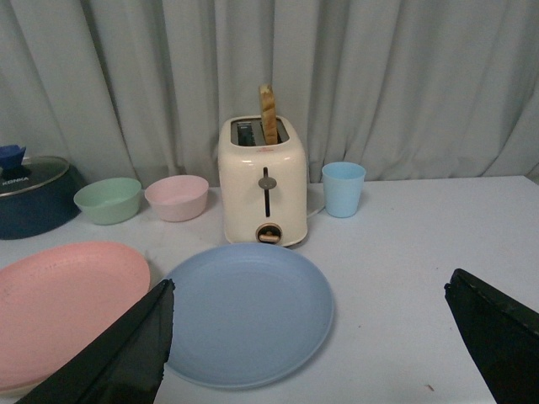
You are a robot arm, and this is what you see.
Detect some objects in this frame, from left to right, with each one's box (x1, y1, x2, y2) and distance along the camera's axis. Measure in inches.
pink plate: [0, 242, 150, 395]; 17.7 in
gray curtain: [0, 0, 539, 186]; 23.6 in
dark blue pot: [0, 157, 85, 240]; 22.5 in
green bowl: [73, 178, 141, 225]; 26.9 in
pink bowl: [145, 175, 209, 221]; 27.0 in
blue plate: [168, 243, 334, 389]; 16.7 in
cream toaster: [218, 115, 307, 246]; 17.7 in
bread slice: [259, 84, 278, 145]; 19.7 in
blue cup: [322, 162, 366, 218]; 22.7 in

